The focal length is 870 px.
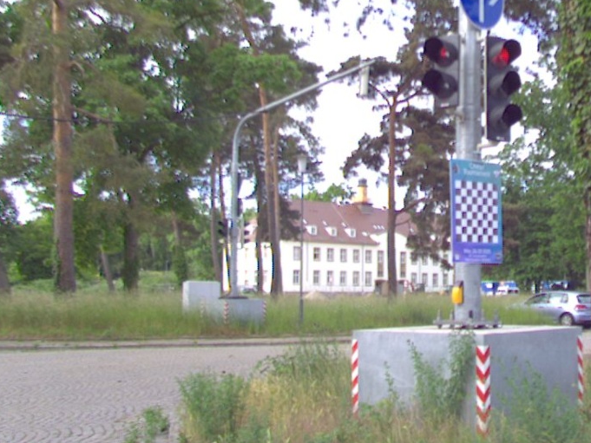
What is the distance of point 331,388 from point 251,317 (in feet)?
59.6

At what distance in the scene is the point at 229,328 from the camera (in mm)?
25753

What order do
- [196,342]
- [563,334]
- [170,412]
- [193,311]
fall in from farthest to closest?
[193,311] > [196,342] > [170,412] > [563,334]

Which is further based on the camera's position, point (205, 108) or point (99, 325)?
point (205, 108)

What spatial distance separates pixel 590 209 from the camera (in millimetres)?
9428

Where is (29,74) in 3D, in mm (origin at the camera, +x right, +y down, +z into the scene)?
(-8001, -4347, 28479)

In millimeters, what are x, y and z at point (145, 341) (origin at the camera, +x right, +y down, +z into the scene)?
(-4116, 3321, 25317)

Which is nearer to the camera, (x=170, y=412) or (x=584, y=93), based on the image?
(x=584, y=93)

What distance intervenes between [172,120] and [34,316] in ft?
46.7

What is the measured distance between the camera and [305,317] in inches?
1079

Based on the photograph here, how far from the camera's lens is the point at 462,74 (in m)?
7.05

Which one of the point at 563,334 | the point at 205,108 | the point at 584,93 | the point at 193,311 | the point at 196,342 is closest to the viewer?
the point at 563,334

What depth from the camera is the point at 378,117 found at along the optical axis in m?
41.9

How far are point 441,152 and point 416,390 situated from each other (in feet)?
111

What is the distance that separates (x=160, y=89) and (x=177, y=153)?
2.71 meters

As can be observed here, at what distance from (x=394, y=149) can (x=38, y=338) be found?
2057cm

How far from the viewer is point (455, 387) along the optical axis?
246 inches

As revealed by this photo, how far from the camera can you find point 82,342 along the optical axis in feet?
82.2

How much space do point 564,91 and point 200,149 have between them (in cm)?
2891

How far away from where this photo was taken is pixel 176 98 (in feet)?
122

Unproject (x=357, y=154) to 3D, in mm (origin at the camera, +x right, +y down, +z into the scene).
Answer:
(3153, -3150, 42542)

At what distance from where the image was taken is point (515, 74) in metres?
6.98

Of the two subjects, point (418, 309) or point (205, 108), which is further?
point (205, 108)
